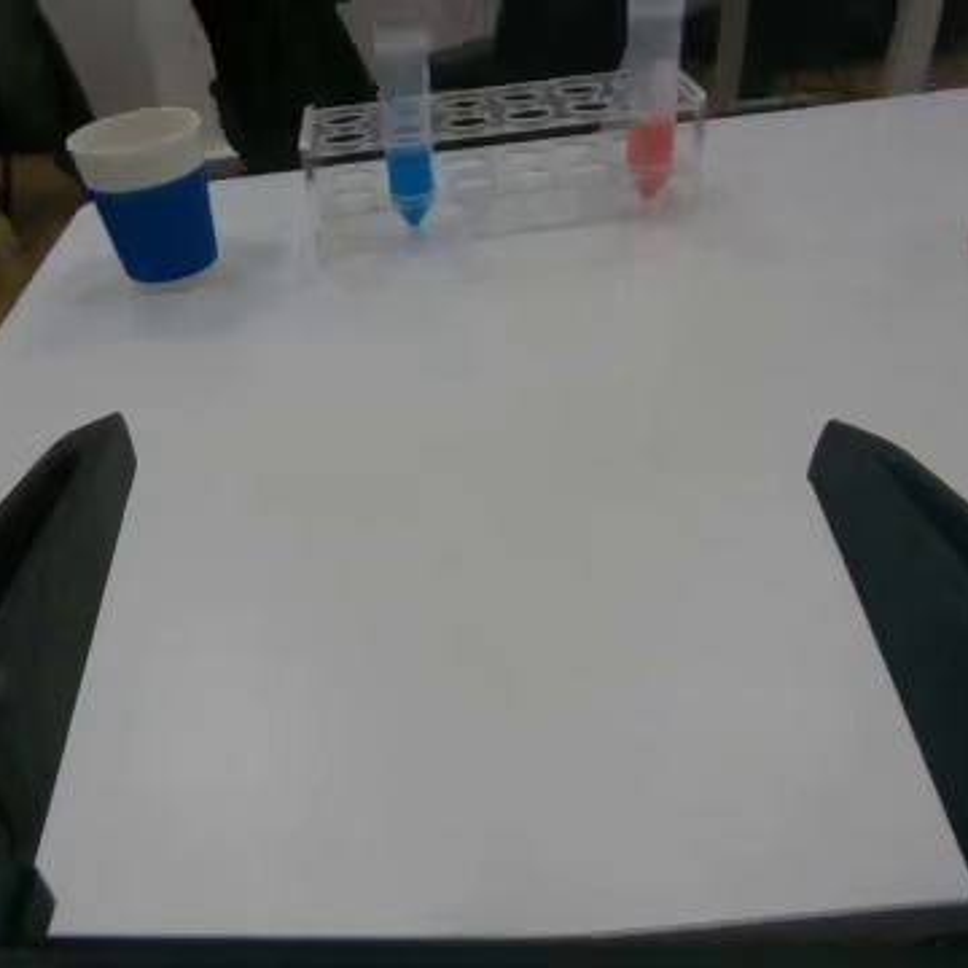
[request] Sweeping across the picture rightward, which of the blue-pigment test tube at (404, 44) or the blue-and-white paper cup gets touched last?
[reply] The blue-pigment test tube.
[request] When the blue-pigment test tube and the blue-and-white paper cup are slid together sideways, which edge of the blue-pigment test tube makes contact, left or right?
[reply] Left.
